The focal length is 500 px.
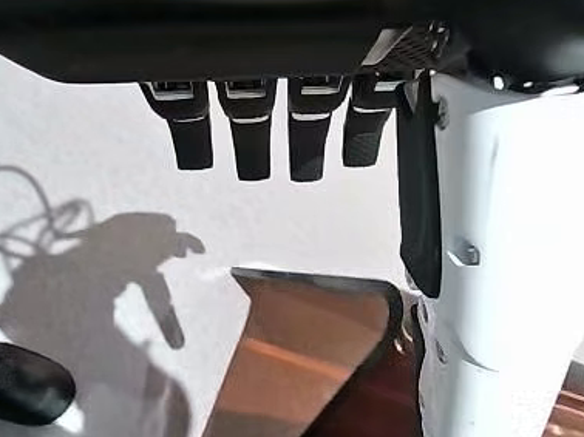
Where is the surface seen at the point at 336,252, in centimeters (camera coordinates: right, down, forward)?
(5.9, 4.7, 68.4)

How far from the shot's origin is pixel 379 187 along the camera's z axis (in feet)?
2.431

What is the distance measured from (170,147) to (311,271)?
0.242m

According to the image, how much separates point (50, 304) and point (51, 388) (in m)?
0.087

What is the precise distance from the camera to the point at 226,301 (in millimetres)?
603

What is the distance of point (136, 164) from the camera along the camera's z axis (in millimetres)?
593

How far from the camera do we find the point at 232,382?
58.3 centimetres

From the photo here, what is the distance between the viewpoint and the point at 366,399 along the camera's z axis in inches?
11.08

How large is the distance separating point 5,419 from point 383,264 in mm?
486

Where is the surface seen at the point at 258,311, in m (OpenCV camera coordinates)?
(-0.042, 0.115, 0.616)

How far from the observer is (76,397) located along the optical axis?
510 mm

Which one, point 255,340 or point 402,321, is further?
point 255,340

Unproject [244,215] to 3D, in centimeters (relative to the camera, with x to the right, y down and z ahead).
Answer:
(-6.2, -0.4, 63.9)

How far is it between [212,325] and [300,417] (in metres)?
0.154

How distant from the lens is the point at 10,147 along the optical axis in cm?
53.6

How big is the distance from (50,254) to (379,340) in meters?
0.404

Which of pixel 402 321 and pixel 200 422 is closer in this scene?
pixel 402 321

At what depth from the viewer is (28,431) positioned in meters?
0.486

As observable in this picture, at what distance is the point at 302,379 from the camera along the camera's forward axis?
619mm

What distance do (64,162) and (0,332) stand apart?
7.54 inches

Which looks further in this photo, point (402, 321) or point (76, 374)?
point (76, 374)
